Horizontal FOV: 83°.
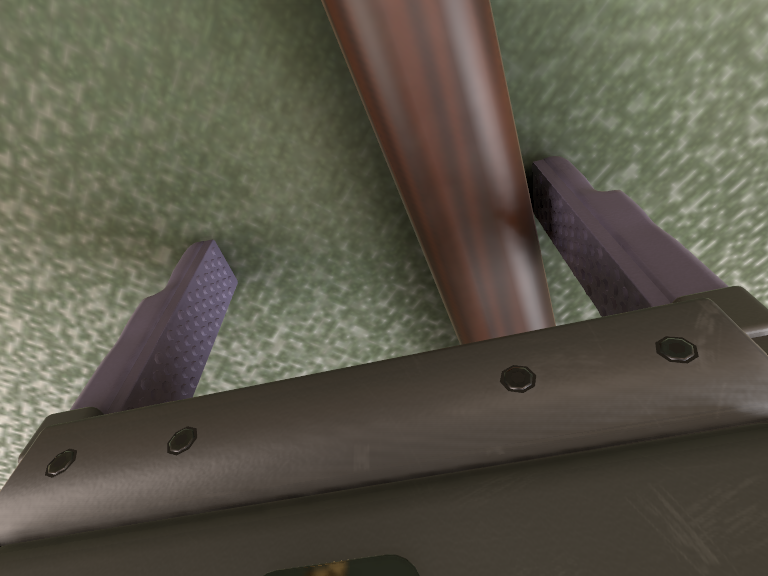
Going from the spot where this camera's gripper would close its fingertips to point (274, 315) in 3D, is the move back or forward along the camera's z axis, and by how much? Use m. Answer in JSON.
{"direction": "forward", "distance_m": 0.023}

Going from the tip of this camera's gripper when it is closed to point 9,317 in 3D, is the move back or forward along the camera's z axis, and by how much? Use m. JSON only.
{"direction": "forward", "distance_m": 0.019}

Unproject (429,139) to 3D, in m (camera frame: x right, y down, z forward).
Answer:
(0.010, -0.034, 0.099)

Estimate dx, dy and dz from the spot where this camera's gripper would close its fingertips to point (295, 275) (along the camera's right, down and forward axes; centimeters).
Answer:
(-3.0, 1.7, 1.2)

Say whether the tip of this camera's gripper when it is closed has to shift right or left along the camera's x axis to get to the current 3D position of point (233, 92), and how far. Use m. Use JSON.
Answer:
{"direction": "left", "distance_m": 0.039}

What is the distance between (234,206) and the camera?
14.5 centimetres

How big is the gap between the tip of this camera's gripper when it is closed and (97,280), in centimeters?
10.5

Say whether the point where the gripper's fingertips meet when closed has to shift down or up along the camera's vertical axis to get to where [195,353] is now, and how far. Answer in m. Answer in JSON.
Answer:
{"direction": "down", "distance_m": 0.041}

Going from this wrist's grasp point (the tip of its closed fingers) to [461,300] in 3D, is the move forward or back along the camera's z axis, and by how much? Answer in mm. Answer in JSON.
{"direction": "back", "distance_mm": 20}

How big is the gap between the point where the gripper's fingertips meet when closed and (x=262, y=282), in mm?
49

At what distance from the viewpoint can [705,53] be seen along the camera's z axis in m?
0.121

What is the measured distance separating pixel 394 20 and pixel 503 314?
0.085 metres

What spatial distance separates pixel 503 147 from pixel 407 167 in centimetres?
2.3

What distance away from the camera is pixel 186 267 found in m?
0.138

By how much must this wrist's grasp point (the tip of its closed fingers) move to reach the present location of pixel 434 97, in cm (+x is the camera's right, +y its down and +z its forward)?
(1.5, -2.0, -5.7)

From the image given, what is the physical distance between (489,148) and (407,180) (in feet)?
0.069

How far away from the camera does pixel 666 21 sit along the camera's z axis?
0.382ft

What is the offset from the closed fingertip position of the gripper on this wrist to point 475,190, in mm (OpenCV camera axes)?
(27, -3, -44)

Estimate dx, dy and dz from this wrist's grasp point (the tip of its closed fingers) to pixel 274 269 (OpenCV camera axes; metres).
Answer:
(-0.037, 0.015, 0.010)

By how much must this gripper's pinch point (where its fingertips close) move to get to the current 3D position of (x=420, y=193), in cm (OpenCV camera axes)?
(1.3, -0.2, -4.2)
